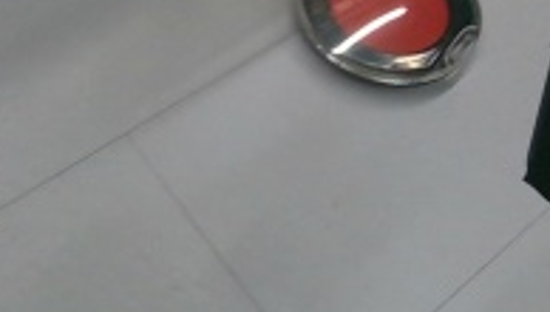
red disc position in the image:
386,7
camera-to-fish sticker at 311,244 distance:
Can't see any fish sticker.
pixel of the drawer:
Drawer not found.
